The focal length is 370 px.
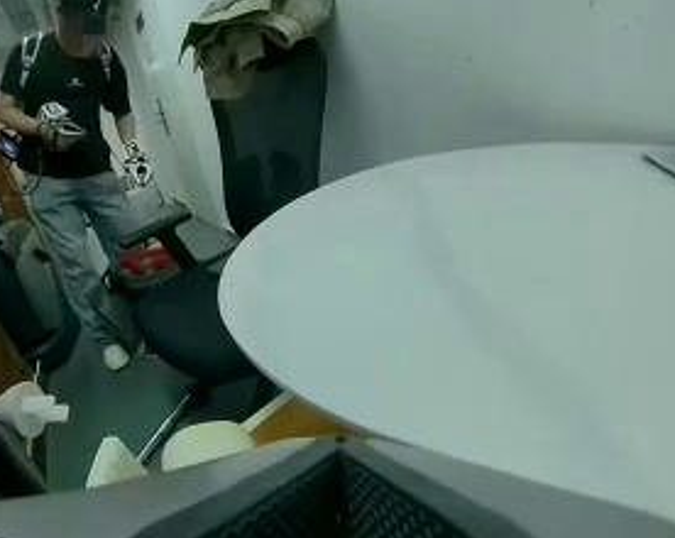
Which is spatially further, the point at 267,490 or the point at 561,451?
the point at 561,451

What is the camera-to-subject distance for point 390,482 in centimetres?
8.4

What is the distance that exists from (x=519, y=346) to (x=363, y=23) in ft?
2.87

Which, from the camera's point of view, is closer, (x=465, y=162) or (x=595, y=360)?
(x=595, y=360)

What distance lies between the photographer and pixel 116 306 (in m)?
1.50

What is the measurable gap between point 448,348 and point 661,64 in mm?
546

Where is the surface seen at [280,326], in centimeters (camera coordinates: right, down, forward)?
(-4.0, 4.0, 25.4)

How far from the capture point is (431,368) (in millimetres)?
192

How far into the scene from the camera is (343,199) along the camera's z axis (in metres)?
0.48

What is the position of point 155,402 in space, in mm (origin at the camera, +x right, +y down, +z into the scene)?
(-707, 519, 1319)

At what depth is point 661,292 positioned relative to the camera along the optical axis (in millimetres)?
195

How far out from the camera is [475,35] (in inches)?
23.58

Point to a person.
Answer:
[69, 160]

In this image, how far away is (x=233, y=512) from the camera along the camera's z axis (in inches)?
2.76

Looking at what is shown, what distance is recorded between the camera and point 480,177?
1.491ft

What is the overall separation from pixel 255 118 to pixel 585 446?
1024 millimetres

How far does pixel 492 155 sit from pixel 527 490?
0.55 meters

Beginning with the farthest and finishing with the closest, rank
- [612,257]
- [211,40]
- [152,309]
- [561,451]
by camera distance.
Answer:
[152,309] → [211,40] → [612,257] → [561,451]
